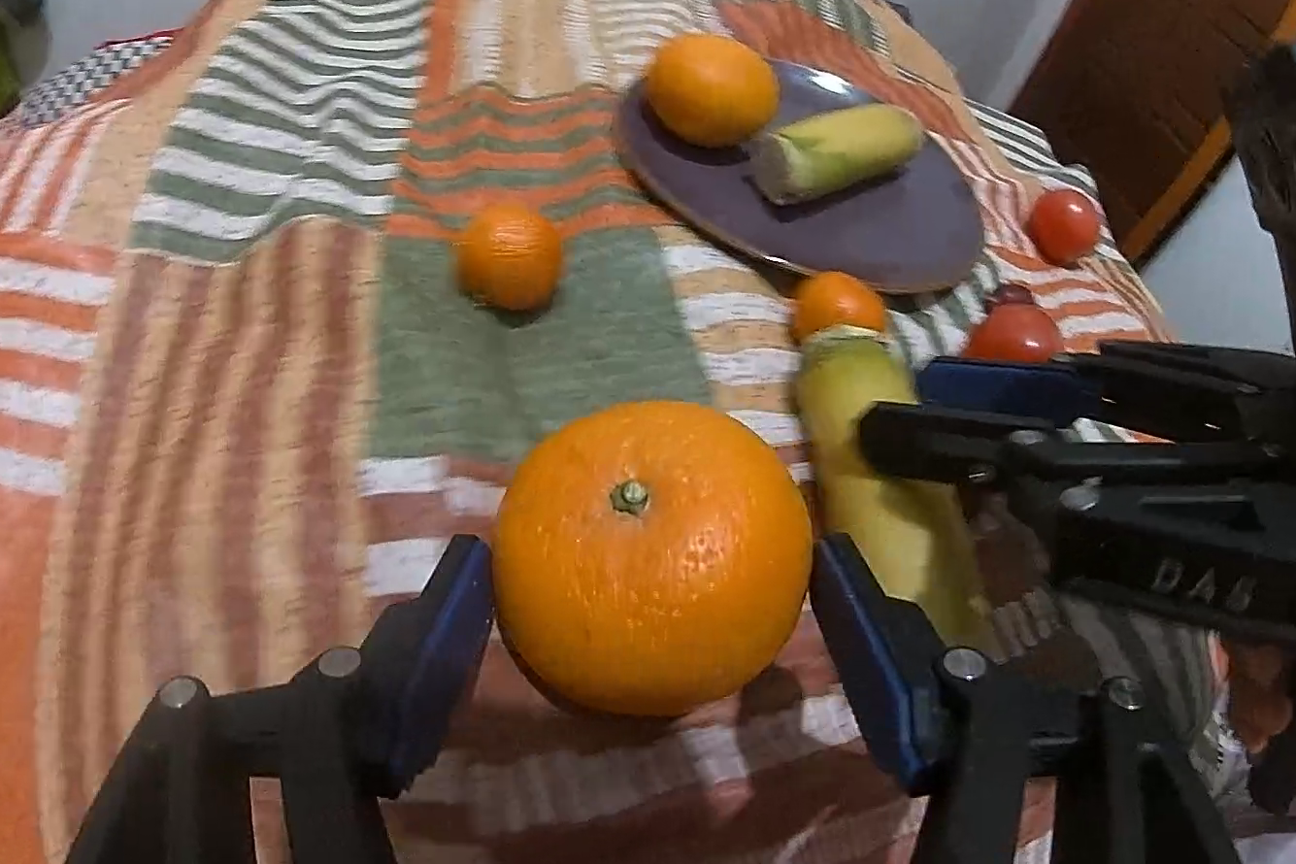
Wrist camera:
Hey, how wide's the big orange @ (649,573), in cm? Around 6.1 centimeters across.
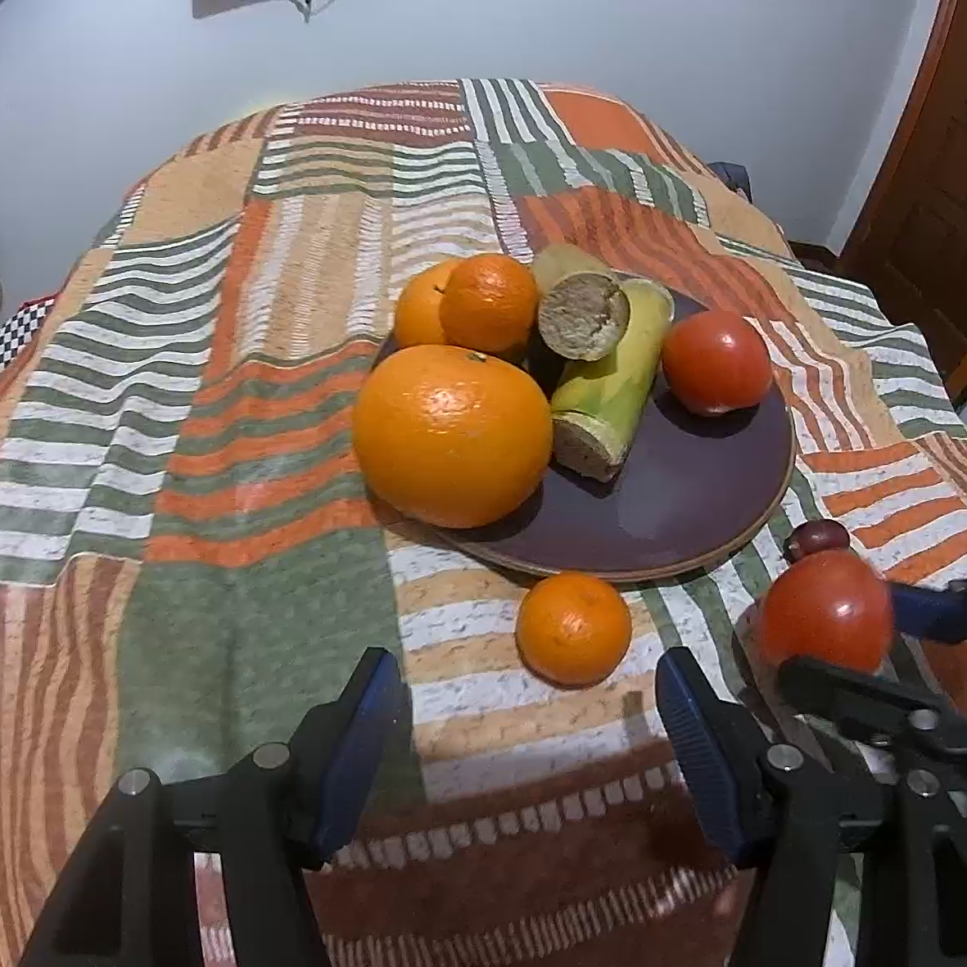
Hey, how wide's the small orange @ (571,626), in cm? Around 3.4 centimeters across.
